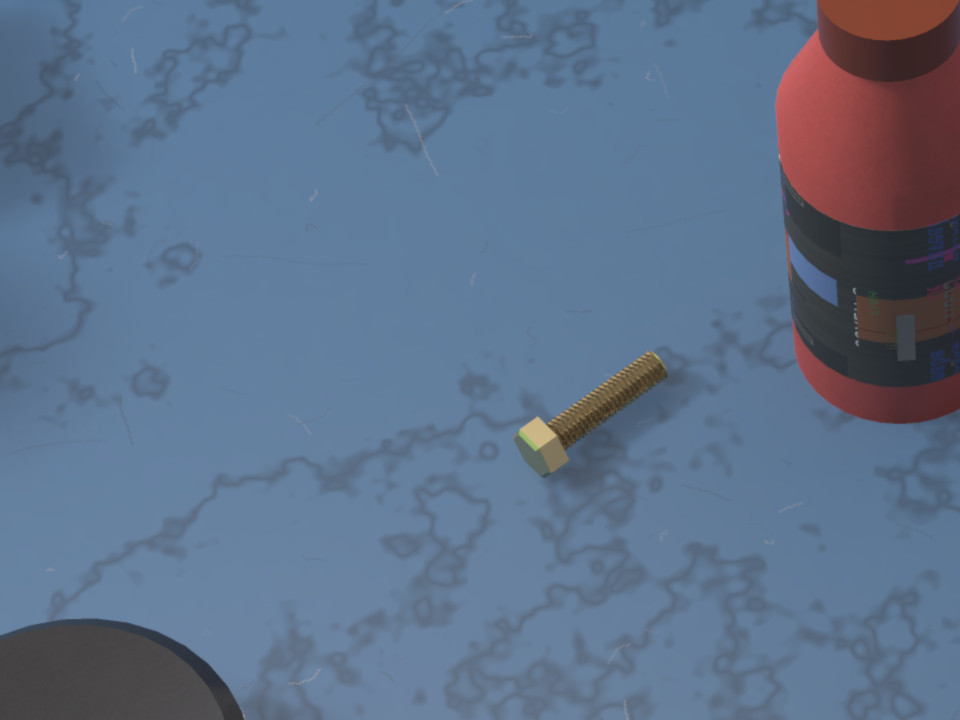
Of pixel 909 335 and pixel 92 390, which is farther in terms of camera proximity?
pixel 92 390

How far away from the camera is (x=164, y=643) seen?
688 mm

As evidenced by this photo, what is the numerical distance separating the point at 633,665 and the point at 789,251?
0.326 ft

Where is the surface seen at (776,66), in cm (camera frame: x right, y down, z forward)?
(7.5, -7.4, 80.5)

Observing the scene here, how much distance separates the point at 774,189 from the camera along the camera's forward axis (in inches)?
30.78

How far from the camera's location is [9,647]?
0.691m

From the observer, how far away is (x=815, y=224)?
2.260 feet

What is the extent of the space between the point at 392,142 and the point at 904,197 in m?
0.178

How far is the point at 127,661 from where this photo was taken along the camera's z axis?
0.685m

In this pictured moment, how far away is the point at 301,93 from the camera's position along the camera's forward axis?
32.27 inches

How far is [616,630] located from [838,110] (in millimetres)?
131

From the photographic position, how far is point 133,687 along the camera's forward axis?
0.681 metres

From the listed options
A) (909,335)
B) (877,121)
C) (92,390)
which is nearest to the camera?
(877,121)

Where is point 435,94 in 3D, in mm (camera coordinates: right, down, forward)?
(-11, -68, 814)

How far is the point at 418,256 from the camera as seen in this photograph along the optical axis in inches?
30.86

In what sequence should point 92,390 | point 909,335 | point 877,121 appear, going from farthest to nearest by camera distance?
1. point 92,390
2. point 909,335
3. point 877,121

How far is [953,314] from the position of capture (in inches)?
27.80

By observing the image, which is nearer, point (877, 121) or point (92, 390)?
point (877, 121)

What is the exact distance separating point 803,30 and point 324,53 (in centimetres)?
12.4

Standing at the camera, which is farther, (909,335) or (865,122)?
(909,335)

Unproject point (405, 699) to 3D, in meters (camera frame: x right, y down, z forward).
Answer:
(-0.017, 0.076, 0.711)

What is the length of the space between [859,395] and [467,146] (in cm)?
13.0

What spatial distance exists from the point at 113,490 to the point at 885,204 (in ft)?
0.663
